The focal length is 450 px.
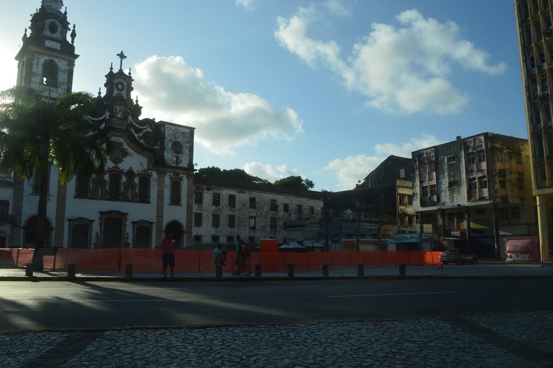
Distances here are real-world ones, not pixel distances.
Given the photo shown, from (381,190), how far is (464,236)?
13.3 metres

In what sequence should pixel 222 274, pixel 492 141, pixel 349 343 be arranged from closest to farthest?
pixel 349 343 → pixel 222 274 → pixel 492 141

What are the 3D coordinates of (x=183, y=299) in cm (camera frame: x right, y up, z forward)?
(-211, -262, 1027)

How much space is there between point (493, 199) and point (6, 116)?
4486 cm

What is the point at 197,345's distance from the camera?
549cm

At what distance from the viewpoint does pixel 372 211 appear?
6191 cm

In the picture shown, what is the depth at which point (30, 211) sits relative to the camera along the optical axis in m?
36.8

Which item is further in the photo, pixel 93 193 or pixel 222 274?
pixel 93 193

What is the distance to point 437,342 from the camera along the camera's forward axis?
5.96 m

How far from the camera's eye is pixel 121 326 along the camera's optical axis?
655cm

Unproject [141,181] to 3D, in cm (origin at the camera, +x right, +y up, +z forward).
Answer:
(-1304, 21, 4341)

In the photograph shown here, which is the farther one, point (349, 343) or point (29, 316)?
point (29, 316)

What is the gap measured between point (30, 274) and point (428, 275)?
17496mm

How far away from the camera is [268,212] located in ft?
192

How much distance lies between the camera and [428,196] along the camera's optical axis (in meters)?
55.7

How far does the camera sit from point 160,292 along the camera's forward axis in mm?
11961

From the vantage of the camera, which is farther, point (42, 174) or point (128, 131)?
point (128, 131)

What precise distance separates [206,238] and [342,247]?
51.9 ft

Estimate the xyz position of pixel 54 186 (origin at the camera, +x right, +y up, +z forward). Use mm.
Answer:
(-18832, -184, 38250)

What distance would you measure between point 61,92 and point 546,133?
46.6m

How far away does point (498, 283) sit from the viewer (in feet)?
55.5

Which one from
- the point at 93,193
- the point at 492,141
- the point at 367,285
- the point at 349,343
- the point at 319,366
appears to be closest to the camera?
the point at 319,366

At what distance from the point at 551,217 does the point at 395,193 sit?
61.6 feet
